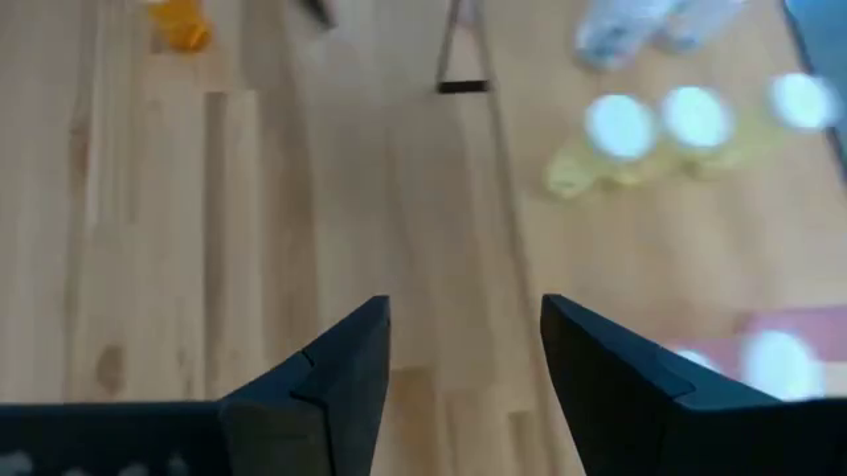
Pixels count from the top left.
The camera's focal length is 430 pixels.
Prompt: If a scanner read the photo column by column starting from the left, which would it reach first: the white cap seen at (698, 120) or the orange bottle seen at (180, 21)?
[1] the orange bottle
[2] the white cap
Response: [1]

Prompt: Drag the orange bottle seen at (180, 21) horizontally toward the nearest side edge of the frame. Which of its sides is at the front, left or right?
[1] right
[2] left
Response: [2]

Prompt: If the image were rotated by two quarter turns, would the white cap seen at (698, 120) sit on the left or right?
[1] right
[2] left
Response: [2]

